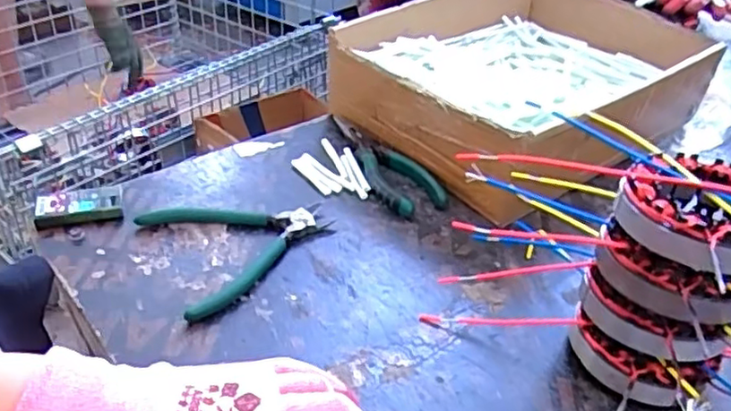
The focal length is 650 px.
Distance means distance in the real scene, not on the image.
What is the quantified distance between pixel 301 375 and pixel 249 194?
0.801ft

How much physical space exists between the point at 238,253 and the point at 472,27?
40.3cm

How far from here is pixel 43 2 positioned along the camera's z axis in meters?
1.508

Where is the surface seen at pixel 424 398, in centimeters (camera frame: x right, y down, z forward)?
(3.6, 11.8, 40.1)

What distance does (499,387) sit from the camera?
1.360ft

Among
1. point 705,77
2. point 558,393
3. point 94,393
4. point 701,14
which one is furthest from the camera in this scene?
point 701,14

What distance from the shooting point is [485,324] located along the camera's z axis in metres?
0.448

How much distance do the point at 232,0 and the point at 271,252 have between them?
1262 millimetres

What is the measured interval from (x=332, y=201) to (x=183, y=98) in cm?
71.2

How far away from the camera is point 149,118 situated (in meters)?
1.128

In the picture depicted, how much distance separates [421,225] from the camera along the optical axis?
536 millimetres

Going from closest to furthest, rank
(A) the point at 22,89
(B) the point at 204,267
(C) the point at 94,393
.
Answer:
(C) the point at 94,393 → (B) the point at 204,267 → (A) the point at 22,89

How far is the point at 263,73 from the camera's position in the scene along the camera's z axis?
4.331ft

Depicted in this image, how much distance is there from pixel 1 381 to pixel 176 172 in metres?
0.301

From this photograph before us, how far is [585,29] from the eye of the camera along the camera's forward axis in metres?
0.777

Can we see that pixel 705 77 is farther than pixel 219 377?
Yes

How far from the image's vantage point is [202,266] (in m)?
0.474

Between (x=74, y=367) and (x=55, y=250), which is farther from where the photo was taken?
(x=55, y=250)

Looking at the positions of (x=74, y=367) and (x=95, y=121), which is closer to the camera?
(x=74, y=367)

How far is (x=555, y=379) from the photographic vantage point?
0.423 metres

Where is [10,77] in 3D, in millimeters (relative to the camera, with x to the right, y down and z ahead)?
(-849, -306, 1508)

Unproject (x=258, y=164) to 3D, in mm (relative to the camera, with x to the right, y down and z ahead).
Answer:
(-98, -37, 587)

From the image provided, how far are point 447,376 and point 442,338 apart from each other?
0.032 m
